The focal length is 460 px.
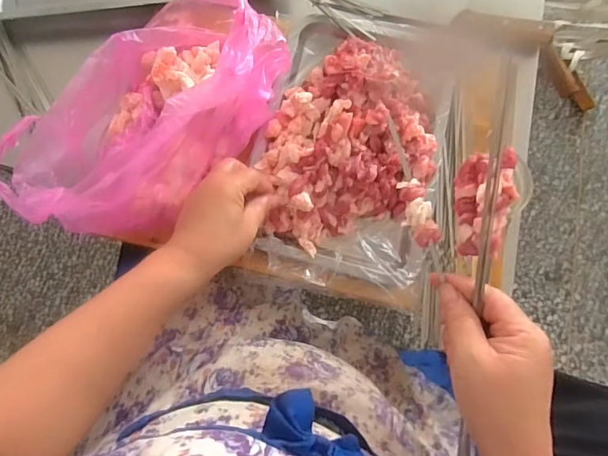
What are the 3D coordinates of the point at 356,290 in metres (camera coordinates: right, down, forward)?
(0.053, 0.062, 0.510)

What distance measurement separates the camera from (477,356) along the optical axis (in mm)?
353

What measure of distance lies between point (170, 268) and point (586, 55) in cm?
81.9

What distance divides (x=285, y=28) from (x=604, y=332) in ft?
2.951

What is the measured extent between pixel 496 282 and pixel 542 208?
61.0 centimetres

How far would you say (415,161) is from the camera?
0.515 meters

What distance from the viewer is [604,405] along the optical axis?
554 millimetres

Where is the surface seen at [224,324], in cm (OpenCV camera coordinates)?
(-8.7, 9.7, 49.3)

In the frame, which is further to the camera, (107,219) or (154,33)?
(154,33)

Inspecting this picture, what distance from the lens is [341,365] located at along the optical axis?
1.602 ft

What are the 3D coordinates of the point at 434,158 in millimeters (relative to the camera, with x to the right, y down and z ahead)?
(145, -82, 532)

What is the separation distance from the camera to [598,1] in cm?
83.1

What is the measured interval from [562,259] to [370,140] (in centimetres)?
72.0

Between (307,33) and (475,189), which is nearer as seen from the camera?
(475,189)

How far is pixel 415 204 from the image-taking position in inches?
15.39

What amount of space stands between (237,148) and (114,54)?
0.174m

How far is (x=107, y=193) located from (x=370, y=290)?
0.287 m

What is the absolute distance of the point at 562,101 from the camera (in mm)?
1091

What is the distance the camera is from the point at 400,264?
0.519 meters

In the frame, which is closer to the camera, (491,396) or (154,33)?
(491,396)

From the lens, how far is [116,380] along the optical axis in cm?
38.5

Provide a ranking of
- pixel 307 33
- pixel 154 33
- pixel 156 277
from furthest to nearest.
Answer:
1. pixel 307 33
2. pixel 154 33
3. pixel 156 277

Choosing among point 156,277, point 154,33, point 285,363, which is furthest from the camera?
point 154,33
